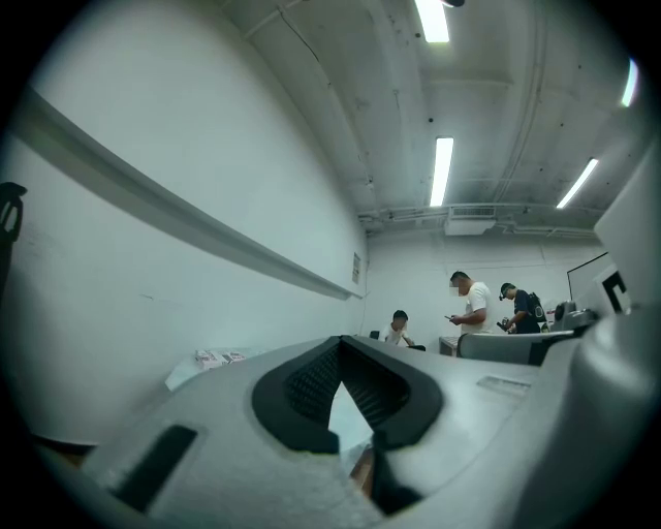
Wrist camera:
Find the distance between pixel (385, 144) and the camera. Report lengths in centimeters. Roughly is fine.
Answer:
179 cm.
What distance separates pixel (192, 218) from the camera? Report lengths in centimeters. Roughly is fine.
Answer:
I'd say 75 cm.
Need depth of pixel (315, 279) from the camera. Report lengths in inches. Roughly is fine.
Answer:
Pixel (315, 279) sits about 77 in away.
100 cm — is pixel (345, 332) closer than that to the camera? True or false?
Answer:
false
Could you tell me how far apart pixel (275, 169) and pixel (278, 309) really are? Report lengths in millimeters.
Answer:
Approximately 1242 mm.
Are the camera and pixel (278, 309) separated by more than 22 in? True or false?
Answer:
true
